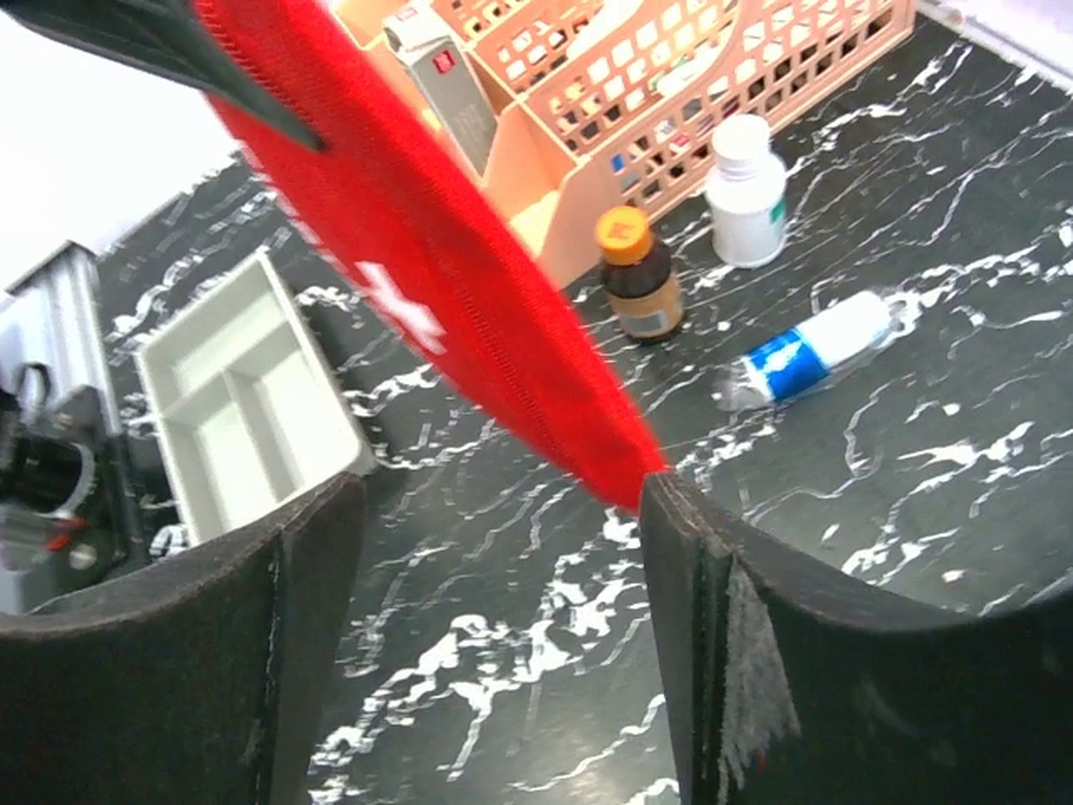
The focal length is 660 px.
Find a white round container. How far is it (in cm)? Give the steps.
Location: (746, 180)
Opposite edges: (704, 192), (785, 189)
Size in pixels = √((785 − 704)² + (192 − 189)²) = 81 px
Physical size ≈ 4.5 cm
Depth = focal length × physical size / size in pixels = 660 × 4.5 / 81 = 36.7 cm
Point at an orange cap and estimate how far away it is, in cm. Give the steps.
Location: (624, 233)
Opposite edges: (615, 208), (633, 263)
Size in pixels = √((633 − 615)² + (263 − 208)²) = 58 px
Physical size ≈ 3.3 cm
Depth = focal length × physical size / size in pixels = 660 × 3.3 / 58 = 37.6 cm
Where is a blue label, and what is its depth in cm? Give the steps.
Location: (792, 368)
Opposite edges: (771, 340), (803, 389)
Size in pixels = √((803 − 771)² + (389 − 340)²) = 59 px
Physical size ≈ 3.4 cm
Depth = focal length × physical size / size in pixels = 660 × 3.4 / 59 = 38.0 cm
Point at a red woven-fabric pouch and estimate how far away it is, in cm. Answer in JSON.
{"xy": [386, 200], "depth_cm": 14.8}
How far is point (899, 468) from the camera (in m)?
0.356
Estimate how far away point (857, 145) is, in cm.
44.2
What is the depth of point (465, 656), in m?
0.398
